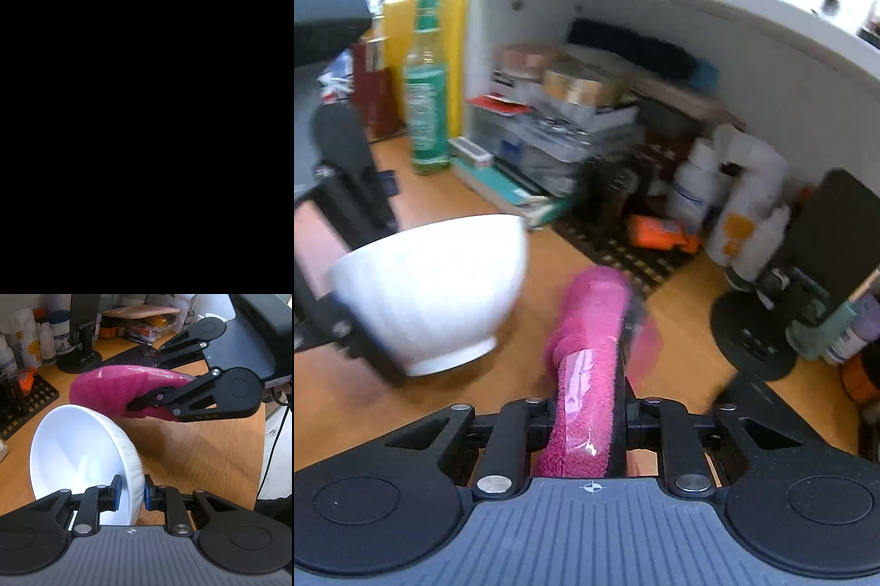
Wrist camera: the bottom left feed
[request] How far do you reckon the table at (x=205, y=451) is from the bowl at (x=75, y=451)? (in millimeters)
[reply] They're about 209 mm apart.
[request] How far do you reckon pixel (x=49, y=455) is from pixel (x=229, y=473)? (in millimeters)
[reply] They're about 295 mm apart.
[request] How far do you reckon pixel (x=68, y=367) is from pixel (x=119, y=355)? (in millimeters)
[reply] They're about 138 mm apart.
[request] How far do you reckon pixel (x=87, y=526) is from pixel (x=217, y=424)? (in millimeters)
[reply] They're about 300 mm apart.
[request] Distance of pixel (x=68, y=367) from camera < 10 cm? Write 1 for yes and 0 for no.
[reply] 0
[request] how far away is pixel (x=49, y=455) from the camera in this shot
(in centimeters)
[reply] 15.2 cm from the camera.
